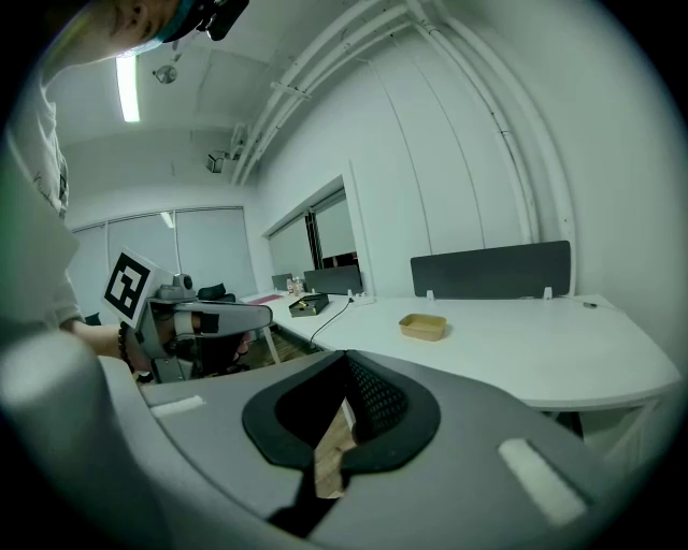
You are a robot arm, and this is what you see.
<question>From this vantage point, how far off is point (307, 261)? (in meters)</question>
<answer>approx. 2.089 meters</answer>
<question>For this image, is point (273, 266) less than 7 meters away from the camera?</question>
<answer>yes</answer>
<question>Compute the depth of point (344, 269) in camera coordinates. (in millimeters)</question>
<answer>approx. 1303 millimeters</answer>
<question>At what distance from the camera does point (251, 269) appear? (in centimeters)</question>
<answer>approx. 266.1 centimeters</answer>
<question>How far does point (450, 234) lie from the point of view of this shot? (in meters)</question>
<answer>approx. 0.812 meters</answer>
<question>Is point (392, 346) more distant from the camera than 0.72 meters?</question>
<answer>no</answer>
